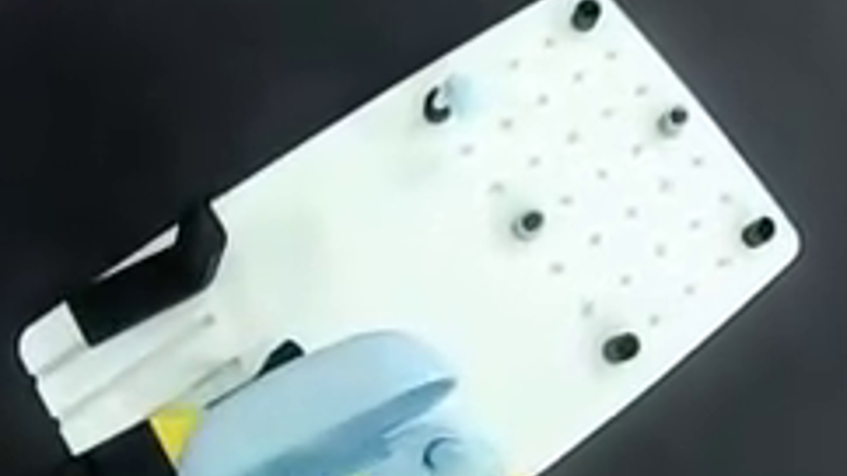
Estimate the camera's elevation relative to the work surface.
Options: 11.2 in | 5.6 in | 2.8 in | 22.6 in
11.2 in
